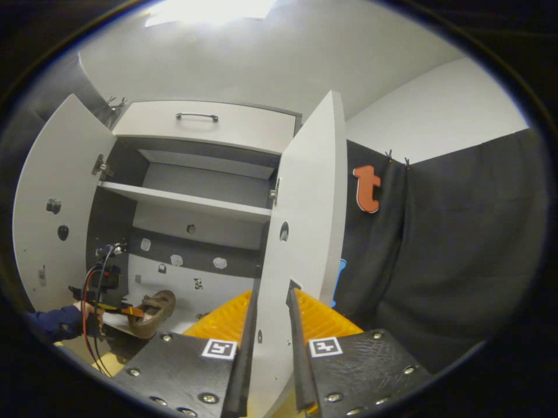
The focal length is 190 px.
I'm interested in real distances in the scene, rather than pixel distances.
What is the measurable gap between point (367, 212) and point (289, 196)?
26.32 inches

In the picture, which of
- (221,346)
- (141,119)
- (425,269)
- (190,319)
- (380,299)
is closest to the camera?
(221,346)

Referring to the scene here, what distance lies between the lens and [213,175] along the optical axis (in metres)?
0.661

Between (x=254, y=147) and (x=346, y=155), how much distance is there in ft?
0.957

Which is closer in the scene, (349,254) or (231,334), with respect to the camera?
(231,334)

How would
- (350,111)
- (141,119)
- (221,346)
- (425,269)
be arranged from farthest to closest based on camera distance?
(350,111)
(425,269)
(141,119)
(221,346)

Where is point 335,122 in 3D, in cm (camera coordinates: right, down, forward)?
(6.2, -10.7, 17.8)

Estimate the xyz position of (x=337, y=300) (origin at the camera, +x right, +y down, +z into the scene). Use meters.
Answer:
(0.273, 0.473, 0.735)

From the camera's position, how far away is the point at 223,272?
2.022ft

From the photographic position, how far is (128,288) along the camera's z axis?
50.2 cm

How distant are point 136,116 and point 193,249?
0.541m

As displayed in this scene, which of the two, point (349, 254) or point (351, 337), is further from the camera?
point (349, 254)

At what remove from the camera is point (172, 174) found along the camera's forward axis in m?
0.620

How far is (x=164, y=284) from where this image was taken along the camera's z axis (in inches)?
21.67

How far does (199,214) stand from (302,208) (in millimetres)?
516

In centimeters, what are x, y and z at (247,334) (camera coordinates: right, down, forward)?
(-1.6, 7.4, 7.6)

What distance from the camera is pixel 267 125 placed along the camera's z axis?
0.433m

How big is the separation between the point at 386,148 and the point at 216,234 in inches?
57.69

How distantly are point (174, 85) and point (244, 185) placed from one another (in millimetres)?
1802

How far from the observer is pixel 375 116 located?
1.508 metres

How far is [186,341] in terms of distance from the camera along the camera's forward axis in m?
0.057

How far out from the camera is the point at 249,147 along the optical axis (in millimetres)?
416

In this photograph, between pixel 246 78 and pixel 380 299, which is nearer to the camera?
pixel 380 299
